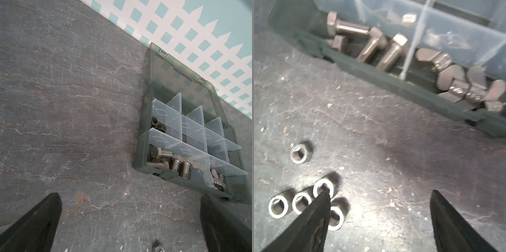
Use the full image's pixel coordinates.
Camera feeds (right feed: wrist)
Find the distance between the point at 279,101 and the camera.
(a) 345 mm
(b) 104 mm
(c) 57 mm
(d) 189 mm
d
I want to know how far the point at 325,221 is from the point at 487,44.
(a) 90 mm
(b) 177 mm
b
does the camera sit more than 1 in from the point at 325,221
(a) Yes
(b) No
a
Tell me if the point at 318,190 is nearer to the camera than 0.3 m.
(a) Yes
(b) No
a
